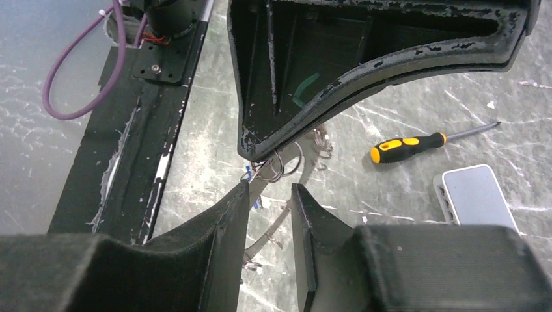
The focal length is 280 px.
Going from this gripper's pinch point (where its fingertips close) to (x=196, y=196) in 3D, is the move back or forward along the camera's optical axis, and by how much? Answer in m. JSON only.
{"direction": "forward", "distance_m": 0.205}

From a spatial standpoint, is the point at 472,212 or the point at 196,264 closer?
the point at 196,264

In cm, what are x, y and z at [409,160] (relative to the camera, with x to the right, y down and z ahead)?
(17.2, 0.8, 37.8)

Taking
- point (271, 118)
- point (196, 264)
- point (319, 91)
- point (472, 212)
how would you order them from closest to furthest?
point (196, 264) < point (319, 91) < point (271, 118) < point (472, 212)

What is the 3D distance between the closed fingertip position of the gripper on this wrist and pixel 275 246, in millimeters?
211

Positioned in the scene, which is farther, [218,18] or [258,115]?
[218,18]

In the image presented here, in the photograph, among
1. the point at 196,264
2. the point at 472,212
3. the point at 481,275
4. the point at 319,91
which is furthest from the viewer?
the point at 472,212

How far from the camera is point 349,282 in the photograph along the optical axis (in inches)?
1.54

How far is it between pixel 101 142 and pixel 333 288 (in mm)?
400

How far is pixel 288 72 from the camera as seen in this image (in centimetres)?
12.3

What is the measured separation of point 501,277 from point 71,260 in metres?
0.048

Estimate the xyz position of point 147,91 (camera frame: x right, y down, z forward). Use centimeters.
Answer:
(-18.6, -8.8, 39.2)

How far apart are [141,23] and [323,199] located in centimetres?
36.5

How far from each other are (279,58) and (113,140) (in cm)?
33.1

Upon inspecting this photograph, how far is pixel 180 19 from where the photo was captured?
1.280 feet

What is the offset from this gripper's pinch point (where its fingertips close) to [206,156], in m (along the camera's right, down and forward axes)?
(-0.093, -0.016, 0.221)

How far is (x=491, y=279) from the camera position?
0.030 meters

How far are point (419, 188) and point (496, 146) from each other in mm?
134

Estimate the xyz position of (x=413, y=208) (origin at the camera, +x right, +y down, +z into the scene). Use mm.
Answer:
(168, 68, 358)

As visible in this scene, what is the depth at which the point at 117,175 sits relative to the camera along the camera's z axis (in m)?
0.355

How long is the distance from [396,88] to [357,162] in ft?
0.435

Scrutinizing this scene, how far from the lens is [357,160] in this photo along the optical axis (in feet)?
1.230

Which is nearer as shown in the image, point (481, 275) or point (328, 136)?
point (481, 275)

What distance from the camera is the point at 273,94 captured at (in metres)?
0.127

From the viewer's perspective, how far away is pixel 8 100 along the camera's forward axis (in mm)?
381

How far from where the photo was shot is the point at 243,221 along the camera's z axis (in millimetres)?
131

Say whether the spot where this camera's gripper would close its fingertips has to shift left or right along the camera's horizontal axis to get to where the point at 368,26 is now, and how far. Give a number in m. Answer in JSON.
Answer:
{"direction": "right", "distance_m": 0.034}
